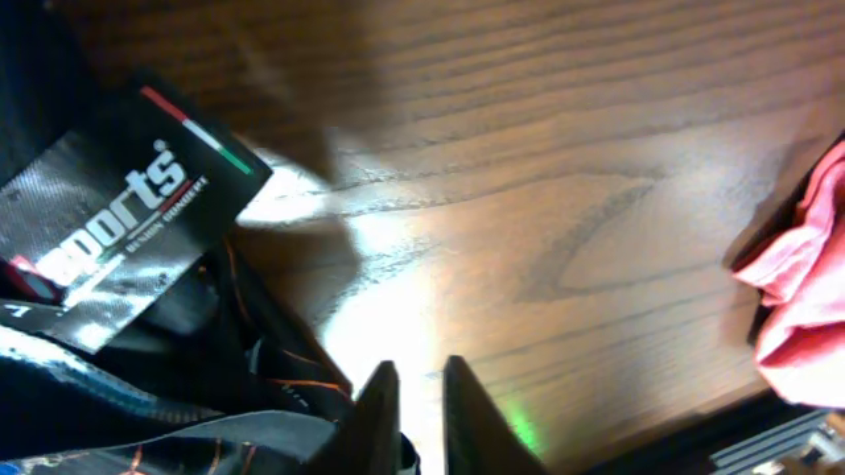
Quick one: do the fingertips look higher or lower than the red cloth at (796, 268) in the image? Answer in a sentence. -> The fingertips are lower in the image.
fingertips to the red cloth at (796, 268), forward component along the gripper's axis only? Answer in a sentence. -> Measured along the approach axis, the fingertips are short of the red cloth by 9.5 centimetres.
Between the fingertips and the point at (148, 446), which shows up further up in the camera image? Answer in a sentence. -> The fingertips are further up in the camera image.
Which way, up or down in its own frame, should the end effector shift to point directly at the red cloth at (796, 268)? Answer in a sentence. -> In the gripper's own frame, the vertical direction toward the red cloth at (796, 268) is down.
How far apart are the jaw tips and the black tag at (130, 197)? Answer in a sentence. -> Right now, the black tag at (130, 197) is 6.9 centimetres from the gripper tips.
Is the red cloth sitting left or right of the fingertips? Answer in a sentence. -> In this image, the red cloth sits on the gripper's right.
